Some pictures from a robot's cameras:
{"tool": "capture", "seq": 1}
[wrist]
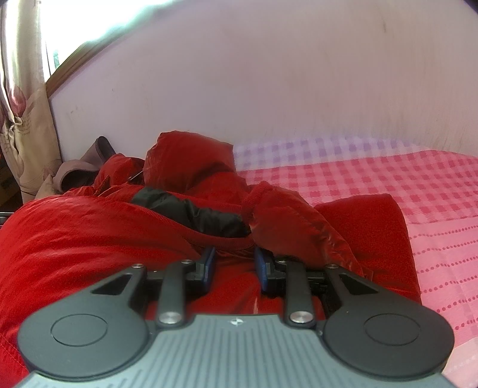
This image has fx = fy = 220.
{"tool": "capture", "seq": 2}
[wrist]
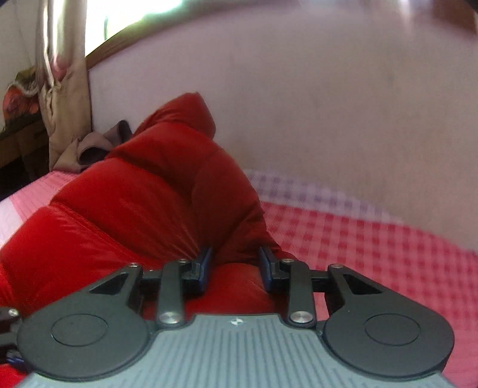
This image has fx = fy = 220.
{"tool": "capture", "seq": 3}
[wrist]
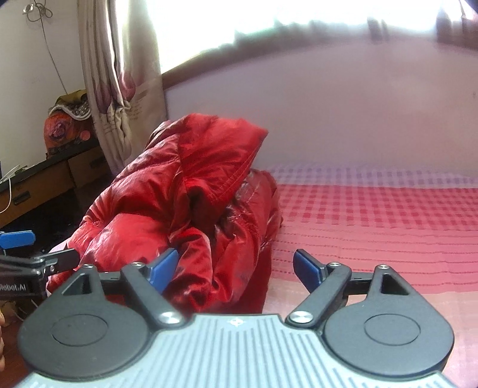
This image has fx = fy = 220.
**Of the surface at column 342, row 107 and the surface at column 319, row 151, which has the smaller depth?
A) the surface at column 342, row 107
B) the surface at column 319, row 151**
A) the surface at column 342, row 107

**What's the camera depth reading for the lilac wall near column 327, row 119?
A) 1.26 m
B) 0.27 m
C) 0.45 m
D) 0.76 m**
C) 0.45 m

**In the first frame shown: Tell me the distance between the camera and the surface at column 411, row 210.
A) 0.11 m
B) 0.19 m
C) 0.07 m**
B) 0.19 m

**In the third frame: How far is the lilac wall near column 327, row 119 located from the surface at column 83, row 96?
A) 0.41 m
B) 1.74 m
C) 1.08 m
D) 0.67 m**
C) 1.08 m

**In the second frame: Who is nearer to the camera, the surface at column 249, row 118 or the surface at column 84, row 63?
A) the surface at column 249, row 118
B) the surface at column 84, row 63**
A) the surface at column 249, row 118

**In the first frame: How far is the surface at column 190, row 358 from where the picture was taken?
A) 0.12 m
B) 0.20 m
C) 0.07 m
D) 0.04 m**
D) 0.04 m

